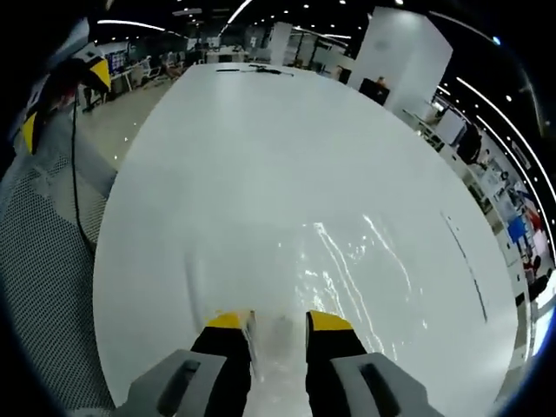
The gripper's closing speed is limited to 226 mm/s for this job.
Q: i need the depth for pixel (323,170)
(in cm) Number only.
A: 26.0
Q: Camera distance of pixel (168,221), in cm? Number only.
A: 16.4
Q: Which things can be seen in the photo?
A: A gripper, a large white table, a black cable, a pale pillar, ceiling lights, and desks and people in the background are in view.
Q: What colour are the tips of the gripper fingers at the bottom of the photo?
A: Yellow
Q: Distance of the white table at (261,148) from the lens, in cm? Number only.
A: 26.4
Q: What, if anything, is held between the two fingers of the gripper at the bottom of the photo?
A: Nothing visible
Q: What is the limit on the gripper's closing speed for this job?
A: The gripper's closing speed is limited to 226 mm/s.
